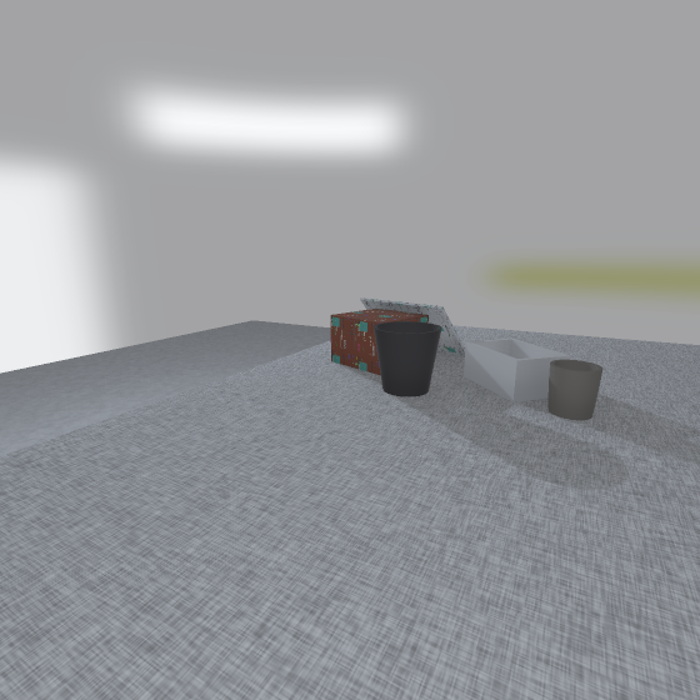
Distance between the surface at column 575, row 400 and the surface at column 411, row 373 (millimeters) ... 171 millimeters
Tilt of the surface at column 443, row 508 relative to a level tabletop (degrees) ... 0 deg
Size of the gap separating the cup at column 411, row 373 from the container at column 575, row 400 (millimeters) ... 122 millimeters
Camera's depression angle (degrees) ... 13 deg
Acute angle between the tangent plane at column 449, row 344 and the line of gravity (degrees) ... 42 deg
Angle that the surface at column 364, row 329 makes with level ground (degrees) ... 90 deg
